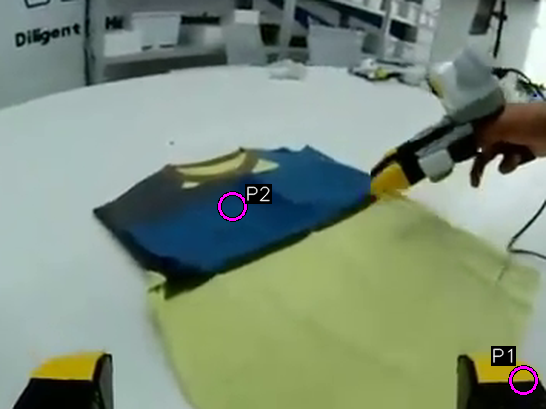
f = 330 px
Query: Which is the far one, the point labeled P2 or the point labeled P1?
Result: point labeled P2
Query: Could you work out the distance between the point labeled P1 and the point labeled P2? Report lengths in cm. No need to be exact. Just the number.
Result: 32
